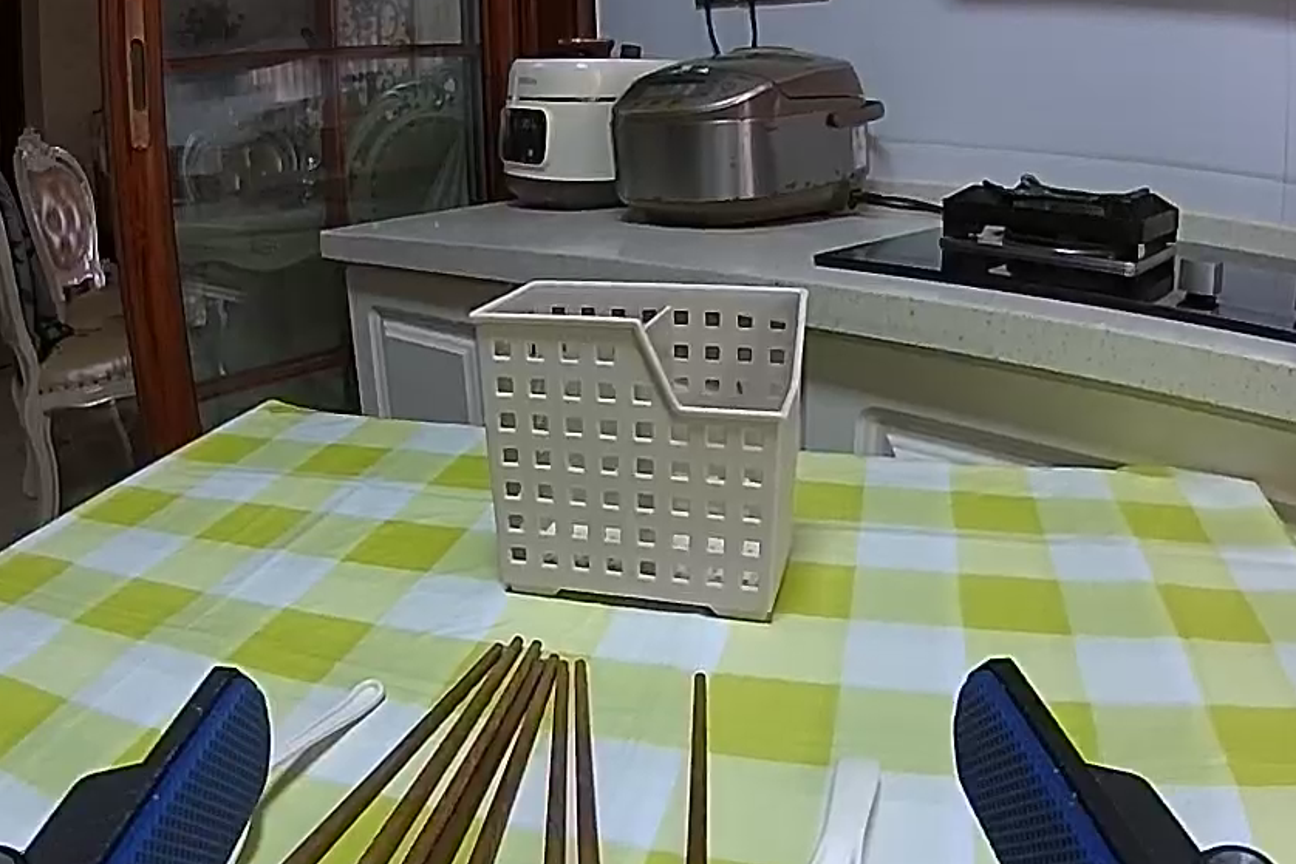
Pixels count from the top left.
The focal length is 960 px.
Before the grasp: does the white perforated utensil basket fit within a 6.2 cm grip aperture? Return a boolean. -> False
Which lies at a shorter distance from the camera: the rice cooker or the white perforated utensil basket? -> The white perforated utensil basket
